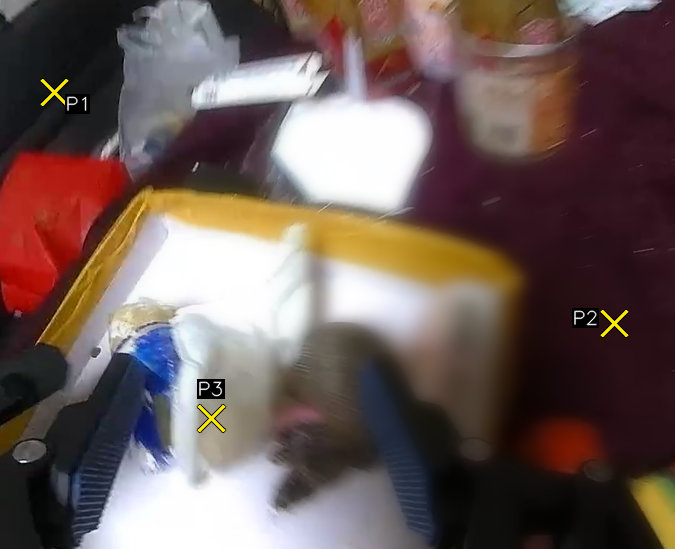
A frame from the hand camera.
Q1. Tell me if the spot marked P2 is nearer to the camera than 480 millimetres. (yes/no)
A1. Yes.

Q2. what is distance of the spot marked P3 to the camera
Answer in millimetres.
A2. Looks like 171 millimetres.

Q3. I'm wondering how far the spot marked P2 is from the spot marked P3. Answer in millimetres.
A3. That's roughly 198 millimetres.

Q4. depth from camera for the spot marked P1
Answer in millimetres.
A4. Around 884 millimetres.

